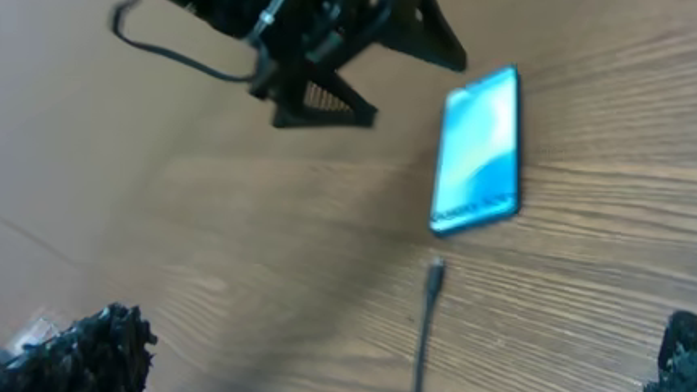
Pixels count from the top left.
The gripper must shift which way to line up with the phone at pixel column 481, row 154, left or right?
right
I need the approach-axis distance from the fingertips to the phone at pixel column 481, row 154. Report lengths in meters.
approx. 0.306 m
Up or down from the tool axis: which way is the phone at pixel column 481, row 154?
down
